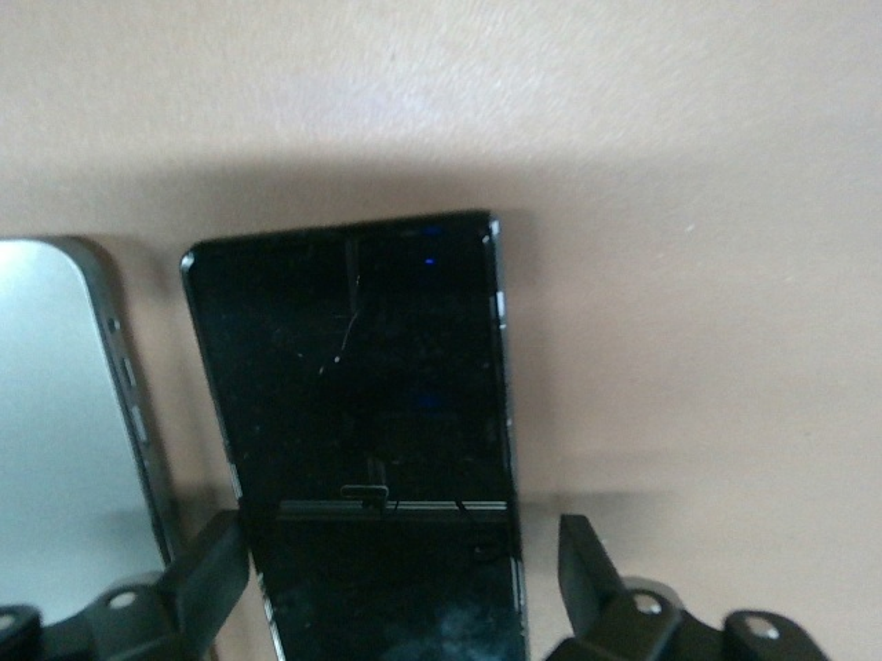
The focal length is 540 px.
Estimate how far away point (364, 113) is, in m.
0.12
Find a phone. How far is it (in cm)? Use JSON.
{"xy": [361, 415], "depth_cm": 12.5}
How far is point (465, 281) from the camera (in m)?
0.12
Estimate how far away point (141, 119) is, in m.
0.12
